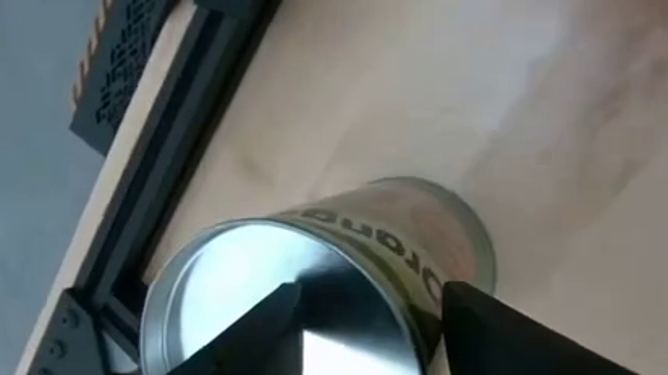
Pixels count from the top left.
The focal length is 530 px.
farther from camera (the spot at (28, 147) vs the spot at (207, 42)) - the spot at (28, 147)
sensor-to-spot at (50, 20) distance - 146 cm
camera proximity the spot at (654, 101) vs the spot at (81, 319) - the spot at (654, 101)
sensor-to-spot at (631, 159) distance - 16 cm
